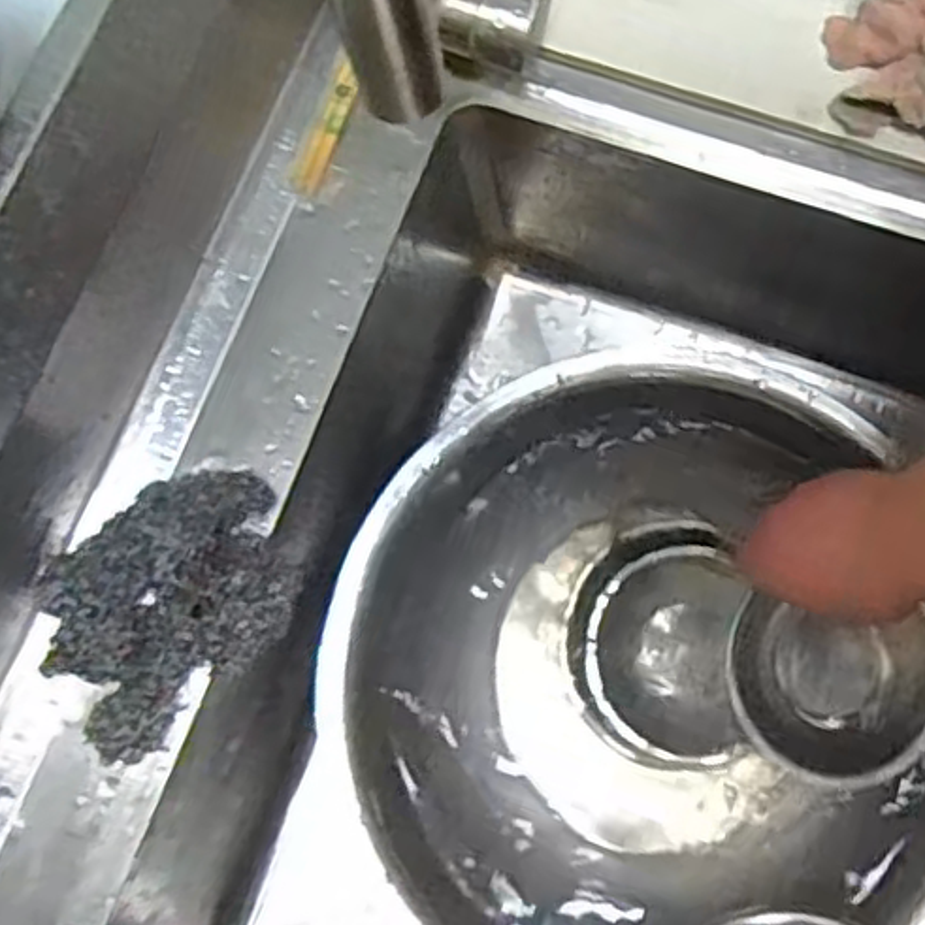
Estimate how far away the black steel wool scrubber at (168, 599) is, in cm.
47.9
